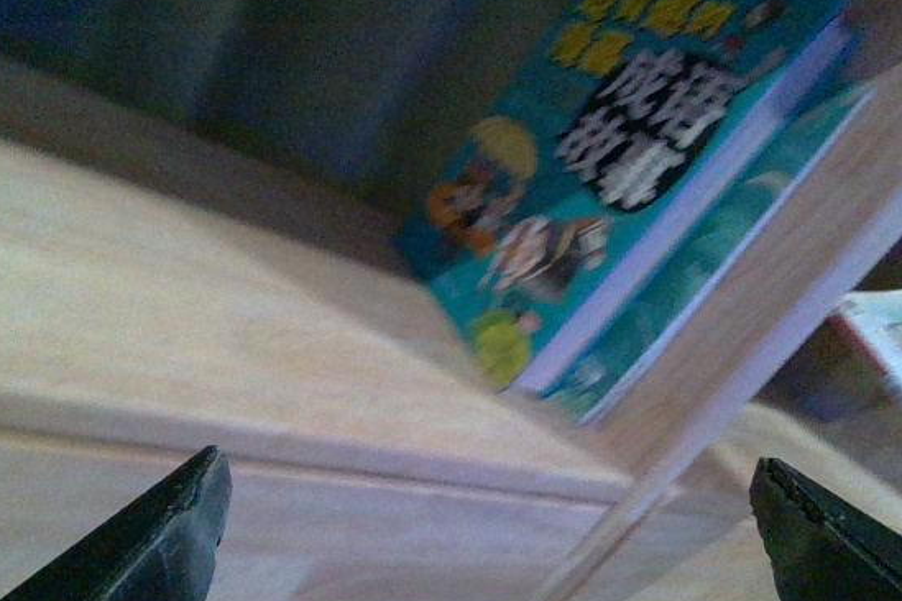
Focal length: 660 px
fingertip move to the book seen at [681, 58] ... 4.3 inches to the right; 1.2 inches up; 10.0 inches forward
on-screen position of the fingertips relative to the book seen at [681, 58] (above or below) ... below
